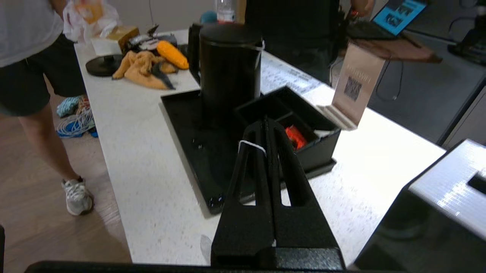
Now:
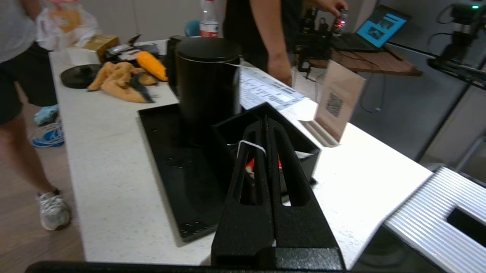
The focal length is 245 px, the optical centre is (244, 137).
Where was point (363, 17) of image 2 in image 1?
[380, 4]
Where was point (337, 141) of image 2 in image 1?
[355, 124]
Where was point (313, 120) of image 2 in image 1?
[330, 104]
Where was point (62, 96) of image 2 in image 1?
[88, 84]
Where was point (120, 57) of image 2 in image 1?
[140, 46]
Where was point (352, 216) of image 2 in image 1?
[370, 194]
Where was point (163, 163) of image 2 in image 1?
[188, 145]
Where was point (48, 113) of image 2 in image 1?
[68, 106]
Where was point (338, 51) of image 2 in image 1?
[354, 40]
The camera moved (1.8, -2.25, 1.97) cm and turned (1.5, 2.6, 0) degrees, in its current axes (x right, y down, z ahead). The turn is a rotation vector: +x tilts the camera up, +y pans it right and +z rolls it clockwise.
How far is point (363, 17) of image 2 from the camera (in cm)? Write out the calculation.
In image 1: (380, 4)
Lens distortion: small
Without the rotation = (380, 4) rotated by (-1.5, -2.6, 0) degrees = (364, 15)
Shift in y = 15 - 17 = -2 px, too small to triangulate
Depth ≈ 152.4 cm
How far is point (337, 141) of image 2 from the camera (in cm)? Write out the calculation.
In image 1: (355, 124)
Lens distortion: small
Without the rotation = (355, 124) rotated by (-1.5, -2.6, 0) degrees = (342, 131)
Shift in y = 131 - 141 = -10 px
Pixels from centre = 131 - 137 = -6 px
Depth = (focal length · move down - pixels from centre · move ahead) / shift = (245 · (-2.25) - (-6) · 1.97) / (-10) = (-551.25 - (-11.82)) / (-10) = -539.43 / (-10) = 53.9 cm
